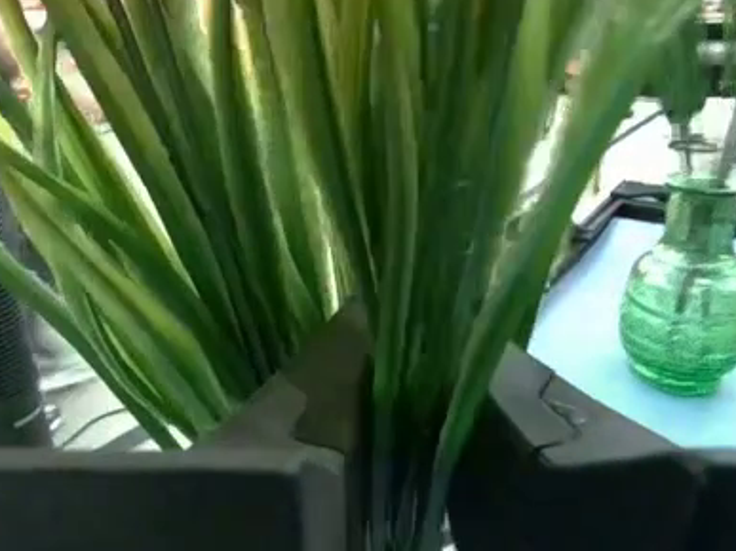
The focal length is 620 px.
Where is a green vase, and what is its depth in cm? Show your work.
Pixel: (685, 312)
Opposite edges: (686, 175), (686, 394)
Apparent span = 394 - 175 = 219 px
Physical span ~ 13.5 cm
Distance from the camera = focal length * physical span / apparent span = 620 * 13.5 / 219 = 38.2 cm
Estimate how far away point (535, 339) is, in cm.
44.6
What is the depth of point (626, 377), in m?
0.400
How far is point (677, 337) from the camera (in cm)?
36.6
